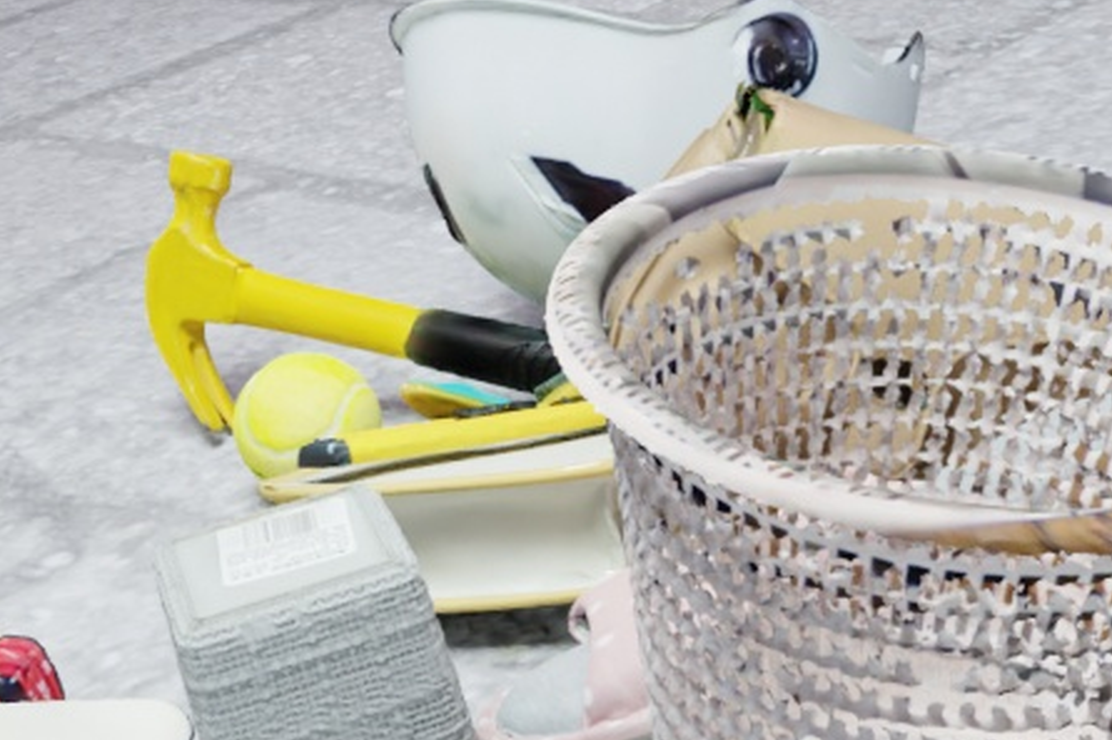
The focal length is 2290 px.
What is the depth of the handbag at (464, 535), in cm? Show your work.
Edge pixels: (264, 501), (611, 458)
Real span ≈ 14.6 cm
Apparent span = √((611 - 264)² + (501 - 458)²) = 350 px
Distance = focal length · real span / apparent span = 2290 · 14.6 / 350 = 95.5 cm
